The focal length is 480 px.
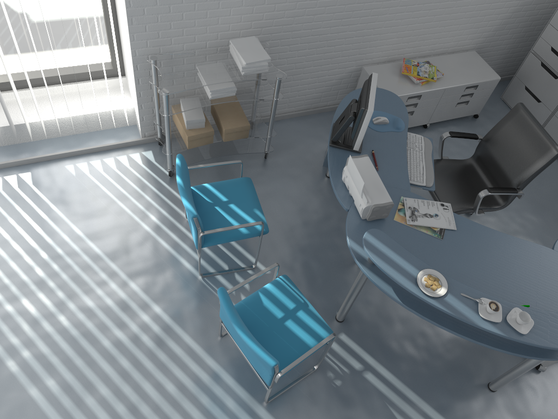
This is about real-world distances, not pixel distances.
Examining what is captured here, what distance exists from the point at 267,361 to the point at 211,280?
110 cm

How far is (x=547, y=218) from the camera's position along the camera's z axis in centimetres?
406

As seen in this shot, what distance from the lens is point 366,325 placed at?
128 inches

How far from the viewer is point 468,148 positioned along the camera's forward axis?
4.46 meters

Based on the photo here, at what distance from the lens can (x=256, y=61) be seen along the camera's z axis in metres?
3.25

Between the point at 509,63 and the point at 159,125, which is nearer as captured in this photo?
the point at 159,125

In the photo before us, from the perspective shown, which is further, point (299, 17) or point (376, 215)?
point (299, 17)

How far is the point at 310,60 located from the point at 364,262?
2023mm

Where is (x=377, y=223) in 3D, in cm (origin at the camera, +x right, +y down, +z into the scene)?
(57, 8, 280)

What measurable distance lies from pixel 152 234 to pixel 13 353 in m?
1.12

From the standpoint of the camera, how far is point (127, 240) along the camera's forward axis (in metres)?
3.38

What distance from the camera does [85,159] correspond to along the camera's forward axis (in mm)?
3765

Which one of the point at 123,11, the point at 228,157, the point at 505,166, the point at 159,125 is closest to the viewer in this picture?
the point at 123,11

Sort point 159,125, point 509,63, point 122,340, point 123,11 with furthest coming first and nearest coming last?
point 509,63
point 159,125
point 123,11
point 122,340

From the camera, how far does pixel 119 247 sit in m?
3.34

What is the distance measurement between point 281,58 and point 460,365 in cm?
259

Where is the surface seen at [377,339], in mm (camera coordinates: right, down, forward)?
(650, 856, 3195)

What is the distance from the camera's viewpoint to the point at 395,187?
300 centimetres

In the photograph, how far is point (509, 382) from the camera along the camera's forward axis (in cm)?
293

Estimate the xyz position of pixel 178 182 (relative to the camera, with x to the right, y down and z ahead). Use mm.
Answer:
(-598, -160, 2873)

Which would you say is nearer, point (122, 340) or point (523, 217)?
point (122, 340)

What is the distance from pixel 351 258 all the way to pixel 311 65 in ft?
5.37

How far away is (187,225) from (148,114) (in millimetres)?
950
